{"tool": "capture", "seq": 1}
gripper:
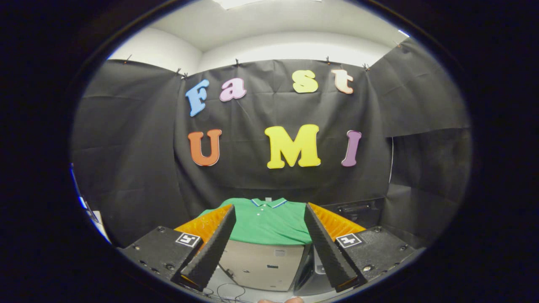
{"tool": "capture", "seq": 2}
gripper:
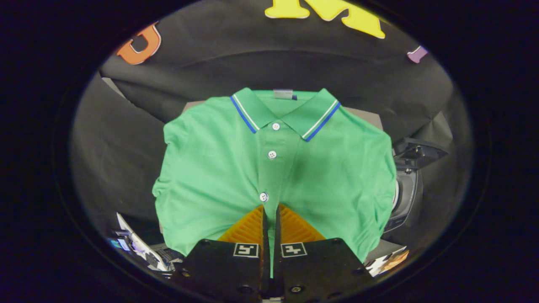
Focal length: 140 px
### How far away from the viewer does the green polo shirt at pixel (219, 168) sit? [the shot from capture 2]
6 inches

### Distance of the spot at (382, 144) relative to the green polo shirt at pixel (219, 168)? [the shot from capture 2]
9 inches

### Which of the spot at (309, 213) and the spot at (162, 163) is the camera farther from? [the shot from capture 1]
the spot at (162, 163)

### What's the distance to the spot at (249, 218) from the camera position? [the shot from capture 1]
16 inches

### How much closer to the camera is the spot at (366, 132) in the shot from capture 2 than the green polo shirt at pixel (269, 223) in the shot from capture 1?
9 inches

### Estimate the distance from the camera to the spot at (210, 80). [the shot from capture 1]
37 inches

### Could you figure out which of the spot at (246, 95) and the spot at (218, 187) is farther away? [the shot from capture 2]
the spot at (246, 95)

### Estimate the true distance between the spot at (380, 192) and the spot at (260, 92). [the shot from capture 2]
10 inches

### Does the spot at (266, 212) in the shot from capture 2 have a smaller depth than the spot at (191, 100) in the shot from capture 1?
yes

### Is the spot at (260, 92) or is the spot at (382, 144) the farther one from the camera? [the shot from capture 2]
the spot at (260, 92)

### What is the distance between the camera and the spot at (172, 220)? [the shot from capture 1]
28 inches

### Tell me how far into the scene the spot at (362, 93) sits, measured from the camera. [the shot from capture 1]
32 inches

